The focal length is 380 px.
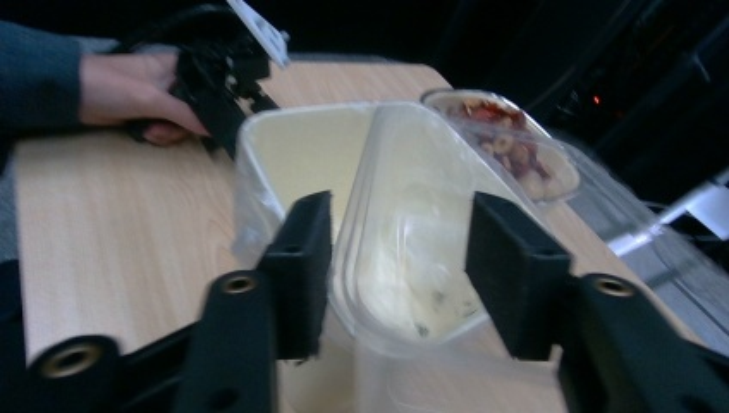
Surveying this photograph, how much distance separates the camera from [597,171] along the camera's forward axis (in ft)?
6.393

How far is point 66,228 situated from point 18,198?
1.76 inches

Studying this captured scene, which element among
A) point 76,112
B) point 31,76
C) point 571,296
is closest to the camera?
point 571,296

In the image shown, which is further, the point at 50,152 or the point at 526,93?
the point at 526,93

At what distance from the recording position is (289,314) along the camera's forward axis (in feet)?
0.249

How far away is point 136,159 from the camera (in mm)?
344

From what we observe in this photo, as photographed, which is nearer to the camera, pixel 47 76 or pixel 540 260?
pixel 540 260

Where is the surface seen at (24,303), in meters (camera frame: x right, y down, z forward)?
(-0.220, 0.063, 0.241)

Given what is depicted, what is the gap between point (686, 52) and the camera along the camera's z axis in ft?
3.980

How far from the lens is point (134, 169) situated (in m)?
0.336

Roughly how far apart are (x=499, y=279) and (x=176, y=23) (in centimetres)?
34.9

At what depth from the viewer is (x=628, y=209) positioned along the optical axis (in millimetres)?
1834

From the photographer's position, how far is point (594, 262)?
18.64 inches

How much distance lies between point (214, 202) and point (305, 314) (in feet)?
0.965

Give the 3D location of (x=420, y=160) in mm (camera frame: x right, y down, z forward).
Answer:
(45, -36, 298)

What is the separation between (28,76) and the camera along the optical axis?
282 millimetres

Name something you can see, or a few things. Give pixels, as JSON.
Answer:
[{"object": "clear lid", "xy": [413, 258]}]

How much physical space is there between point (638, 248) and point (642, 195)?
1.332 ft
